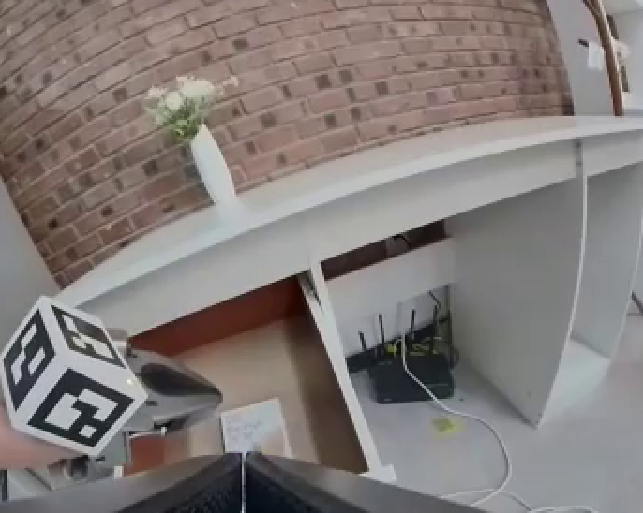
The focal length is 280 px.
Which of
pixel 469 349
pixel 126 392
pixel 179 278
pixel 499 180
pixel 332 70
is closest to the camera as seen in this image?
pixel 126 392

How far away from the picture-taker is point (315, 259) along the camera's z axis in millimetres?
350

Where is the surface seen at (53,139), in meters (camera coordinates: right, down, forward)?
(-0.732, -0.395, 0.597)

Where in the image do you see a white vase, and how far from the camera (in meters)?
(210,163), 0.679 meters

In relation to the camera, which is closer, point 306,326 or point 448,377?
point 306,326

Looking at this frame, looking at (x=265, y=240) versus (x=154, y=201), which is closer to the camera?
(x=265, y=240)

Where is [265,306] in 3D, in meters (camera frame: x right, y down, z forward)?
(-0.088, 0.077, 0.441)

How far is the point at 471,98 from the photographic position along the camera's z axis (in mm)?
979

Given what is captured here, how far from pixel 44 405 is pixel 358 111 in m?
0.97

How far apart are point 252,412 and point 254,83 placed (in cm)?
82.2

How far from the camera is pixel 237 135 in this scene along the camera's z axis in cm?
77.8

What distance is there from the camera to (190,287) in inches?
12.06

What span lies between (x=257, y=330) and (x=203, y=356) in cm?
10.6

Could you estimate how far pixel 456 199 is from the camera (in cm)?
40.0

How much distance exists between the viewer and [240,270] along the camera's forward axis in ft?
1.06

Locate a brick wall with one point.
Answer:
[265, 19]

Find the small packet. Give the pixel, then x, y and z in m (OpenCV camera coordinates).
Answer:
(257, 425), at (-0.078, 0.226, 0.330)

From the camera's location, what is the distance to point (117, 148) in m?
0.67

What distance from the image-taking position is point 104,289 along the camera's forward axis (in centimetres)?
22.9

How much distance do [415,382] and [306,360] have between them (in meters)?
0.66
